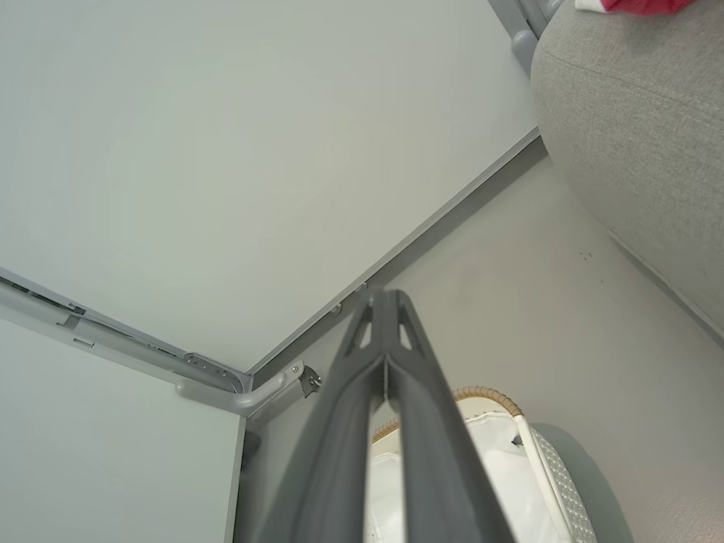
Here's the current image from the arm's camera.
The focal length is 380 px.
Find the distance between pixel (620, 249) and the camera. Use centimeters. Approx. 53.5cm
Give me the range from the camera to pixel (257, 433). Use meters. Approx. 0.983m
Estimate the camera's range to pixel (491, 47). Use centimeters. Approx. 60.2cm
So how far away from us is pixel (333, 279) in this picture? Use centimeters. Approx. 86.2cm
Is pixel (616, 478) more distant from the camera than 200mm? Yes
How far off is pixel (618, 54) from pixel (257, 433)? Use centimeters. Approx. 102.4cm
